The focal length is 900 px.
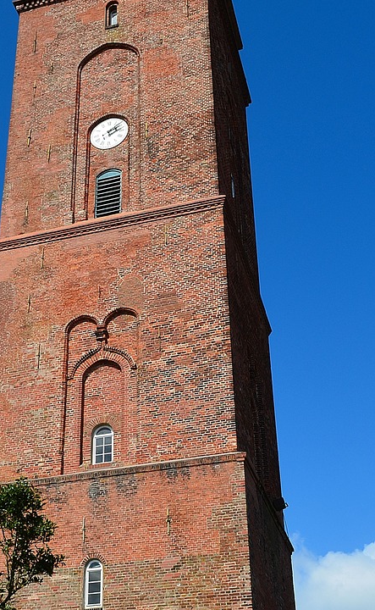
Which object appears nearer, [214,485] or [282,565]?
[214,485]

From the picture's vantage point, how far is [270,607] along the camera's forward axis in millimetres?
17837

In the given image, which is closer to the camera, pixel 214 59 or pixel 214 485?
pixel 214 485

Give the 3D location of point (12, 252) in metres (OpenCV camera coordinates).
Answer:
(-4.20, -1.26, 21.63)

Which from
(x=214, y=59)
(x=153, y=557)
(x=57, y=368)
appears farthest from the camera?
(x=214, y=59)

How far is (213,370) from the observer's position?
18338mm

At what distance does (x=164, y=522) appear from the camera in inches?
660

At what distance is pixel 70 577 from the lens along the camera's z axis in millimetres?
16685

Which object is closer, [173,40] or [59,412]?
[59,412]

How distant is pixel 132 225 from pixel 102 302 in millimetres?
2022

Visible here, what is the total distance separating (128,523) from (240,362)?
15.3 ft

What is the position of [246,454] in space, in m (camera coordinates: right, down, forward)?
(1.14, 2.86, 17.18)

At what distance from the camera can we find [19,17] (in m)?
26.4

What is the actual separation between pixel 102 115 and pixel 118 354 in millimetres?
7185

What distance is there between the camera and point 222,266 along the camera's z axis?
19582 mm

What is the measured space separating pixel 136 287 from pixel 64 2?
10317 mm

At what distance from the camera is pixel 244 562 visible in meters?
16.0

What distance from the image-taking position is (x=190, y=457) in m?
17.4

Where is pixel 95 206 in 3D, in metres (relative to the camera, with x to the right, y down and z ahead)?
(-2.24, -2.38, 22.13)

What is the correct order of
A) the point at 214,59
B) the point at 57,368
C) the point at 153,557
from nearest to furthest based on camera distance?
the point at 153,557
the point at 57,368
the point at 214,59

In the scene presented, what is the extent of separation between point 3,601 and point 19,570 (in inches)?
38.9

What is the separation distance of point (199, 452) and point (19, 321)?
5.70m

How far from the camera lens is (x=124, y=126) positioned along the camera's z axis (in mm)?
23180
